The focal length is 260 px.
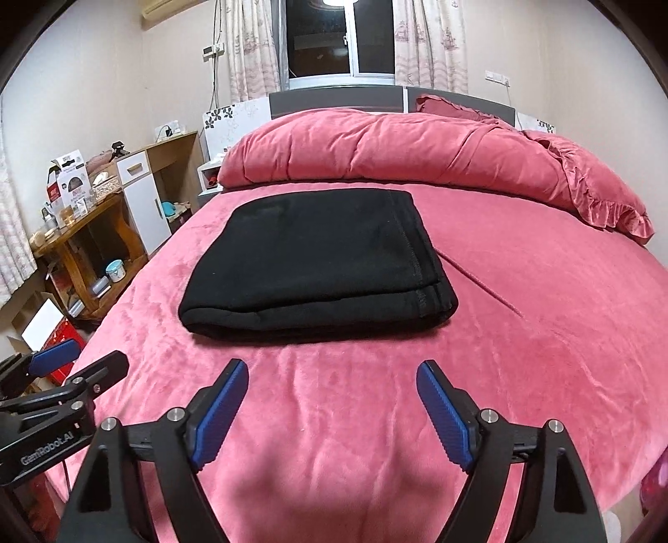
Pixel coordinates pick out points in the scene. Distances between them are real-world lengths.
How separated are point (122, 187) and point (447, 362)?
158.1 centimetres

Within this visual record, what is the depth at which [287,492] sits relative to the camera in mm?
150

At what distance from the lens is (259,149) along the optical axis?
0.620 m

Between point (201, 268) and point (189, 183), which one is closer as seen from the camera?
point (201, 268)

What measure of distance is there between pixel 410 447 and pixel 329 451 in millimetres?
65

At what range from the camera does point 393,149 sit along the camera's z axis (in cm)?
57.5

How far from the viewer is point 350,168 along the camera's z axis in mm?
623

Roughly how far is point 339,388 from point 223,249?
21.1cm

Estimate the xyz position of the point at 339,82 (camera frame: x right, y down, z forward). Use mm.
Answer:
(62, -1613, 1496)

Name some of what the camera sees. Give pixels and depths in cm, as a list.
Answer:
- pink bed (542,317): 24.2 cm

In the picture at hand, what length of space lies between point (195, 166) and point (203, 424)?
2335 mm

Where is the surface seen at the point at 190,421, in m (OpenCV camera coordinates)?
(-0.048, 0.044, 0.069)

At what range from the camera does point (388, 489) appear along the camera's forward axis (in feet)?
0.481

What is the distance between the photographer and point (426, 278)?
0.746ft

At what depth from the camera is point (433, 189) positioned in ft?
1.949

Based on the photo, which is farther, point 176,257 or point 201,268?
point 176,257

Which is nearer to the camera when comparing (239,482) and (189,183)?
(239,482)

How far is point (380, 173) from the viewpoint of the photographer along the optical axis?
62.4 centimetres
